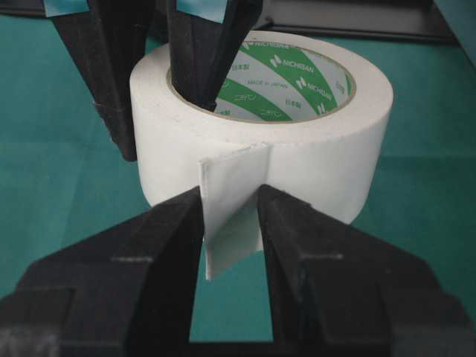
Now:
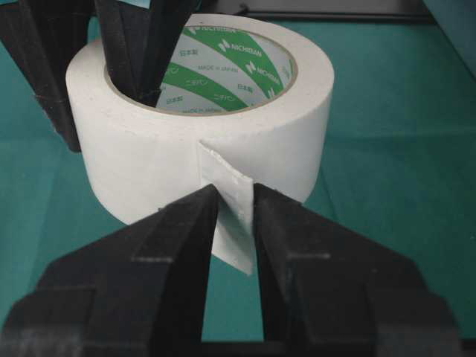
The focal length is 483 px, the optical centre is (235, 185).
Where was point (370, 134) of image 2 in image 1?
[392, 154]
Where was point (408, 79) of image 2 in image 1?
[431, 100]
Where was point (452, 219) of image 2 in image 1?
[472, 243]
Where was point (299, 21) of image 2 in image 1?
[323, 37]
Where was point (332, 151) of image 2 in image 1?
hidden
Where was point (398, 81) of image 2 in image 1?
[420, 102]
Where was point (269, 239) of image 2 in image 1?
on the gripper
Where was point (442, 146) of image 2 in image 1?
[463, 169]
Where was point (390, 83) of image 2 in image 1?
[412, 103]
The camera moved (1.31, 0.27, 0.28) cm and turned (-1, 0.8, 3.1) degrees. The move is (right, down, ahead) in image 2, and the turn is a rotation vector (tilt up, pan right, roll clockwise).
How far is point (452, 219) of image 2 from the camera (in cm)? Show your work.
Same point in image 1: (472, 243)
Lens distortion: small
Without the rotation = (472, 243) rotated by (1, -0.8, -3.1) degrees = (466, 222)
Parallax in x = 466 − 452 = 14 px
Pixels from centre = 466 − 235 = 231 px
Depth = (focal length × move right − pixels from centre × move ahead) / parallax = (483 × 1.31 − 231 × 0.28) / 14 = (632.73 − 64.68) / 14 = 568.05 / 14 = 40.6 cm
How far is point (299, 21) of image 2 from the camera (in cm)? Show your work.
Same point in image 1: (323, 37)
Lens distortion: small
Without the rotation = (323, 37) rotated by (1, -0.8, -3.1) degrees = (308, 24)
Parallax in x = 308 − 299 = 9 px, too small to triangulate
Depth ≈ 65.4 cm
